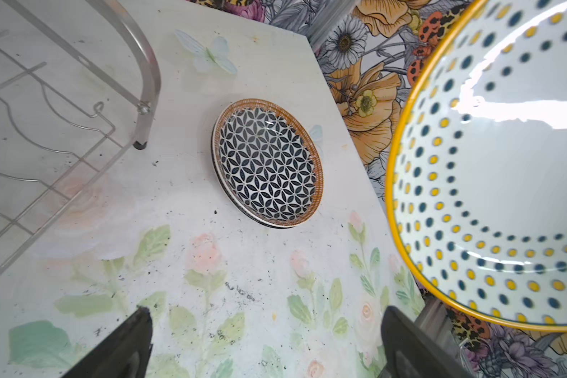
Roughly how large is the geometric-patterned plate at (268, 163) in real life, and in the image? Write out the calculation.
Actual size ≈ 20.0 cm
Opposite edges: (236, 102), (297, 224)
Size in the image = √((297 - 236)² + (224 - 102)²) = 136 px
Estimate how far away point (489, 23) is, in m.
0.112
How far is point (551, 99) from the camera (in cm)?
13.2
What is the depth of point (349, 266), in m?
0.451
